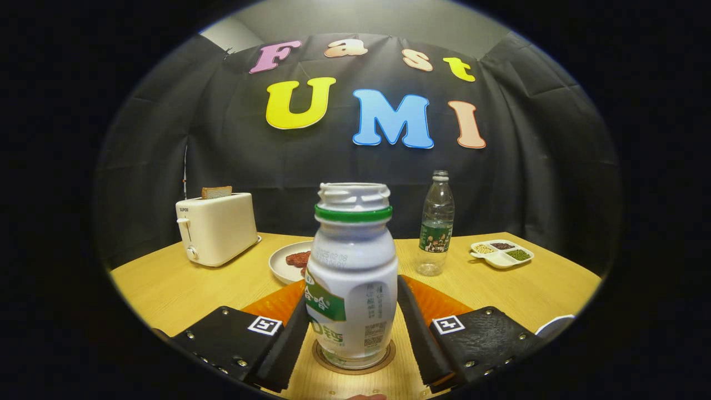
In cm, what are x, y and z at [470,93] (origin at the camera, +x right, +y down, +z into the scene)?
(59.9, -71.1, 65.3)

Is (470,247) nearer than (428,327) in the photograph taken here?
No

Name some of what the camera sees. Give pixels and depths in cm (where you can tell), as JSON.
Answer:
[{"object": "orange mat", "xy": [438, 303], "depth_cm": 9.4}, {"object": "white juice bottle", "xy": [351, 277], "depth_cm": 8.3}, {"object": "toaster", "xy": [216, 227], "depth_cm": 27.2}, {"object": "wooden desk", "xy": [166, 289]}, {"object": "plate", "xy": [278, 264], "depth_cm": 28.6}, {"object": "round coaster", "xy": [385, 361]}]

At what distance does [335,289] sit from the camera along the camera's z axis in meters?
0.082

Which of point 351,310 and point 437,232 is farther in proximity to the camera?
point 437,232

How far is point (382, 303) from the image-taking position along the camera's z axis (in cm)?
9.1

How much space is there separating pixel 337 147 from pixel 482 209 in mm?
721

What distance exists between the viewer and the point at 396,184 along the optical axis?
2.216 ft

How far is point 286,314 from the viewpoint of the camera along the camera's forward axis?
82 millimetres

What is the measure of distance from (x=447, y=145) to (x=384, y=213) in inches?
29.76

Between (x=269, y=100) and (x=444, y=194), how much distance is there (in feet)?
2.524

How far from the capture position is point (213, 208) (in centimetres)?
26.1

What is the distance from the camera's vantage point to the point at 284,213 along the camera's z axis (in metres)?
0.642

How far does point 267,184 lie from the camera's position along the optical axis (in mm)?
618

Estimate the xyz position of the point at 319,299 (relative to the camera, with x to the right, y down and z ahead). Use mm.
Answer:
(-23, 59, 87)

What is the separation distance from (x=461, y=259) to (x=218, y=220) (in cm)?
54.4

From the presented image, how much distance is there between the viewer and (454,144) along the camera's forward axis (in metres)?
0.679

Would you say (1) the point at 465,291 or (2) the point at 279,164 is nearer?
(1) the point at 465,291
